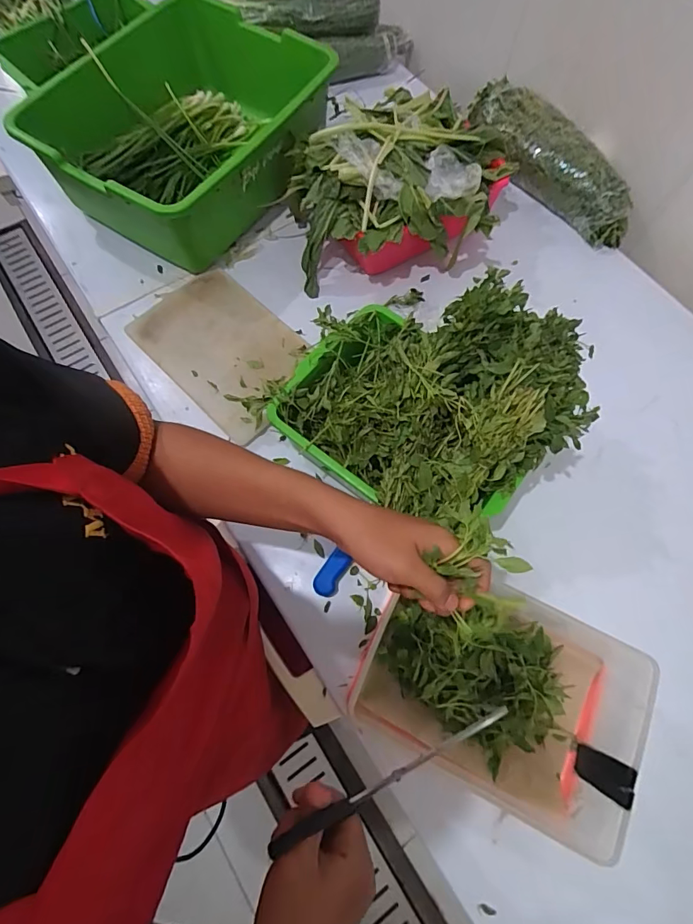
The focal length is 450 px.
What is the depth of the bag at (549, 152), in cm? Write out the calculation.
Edge pixels: (476, 93), (628, 226)
Physical size ≈ 36.8 cm
Size in pixels = √((628 - 476)² + (226 - 93)²) = 202 px
Depth = focal length · physical size / size in pixels = 450 · 36.8 / 202 = 82.0 cm
